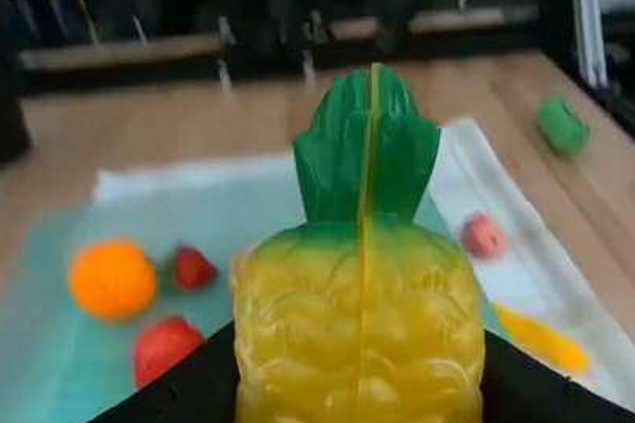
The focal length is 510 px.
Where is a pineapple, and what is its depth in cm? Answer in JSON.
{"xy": [360, 362], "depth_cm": 7.0}
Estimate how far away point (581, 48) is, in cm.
58.0
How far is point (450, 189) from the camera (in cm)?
43.3
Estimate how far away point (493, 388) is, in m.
0.077
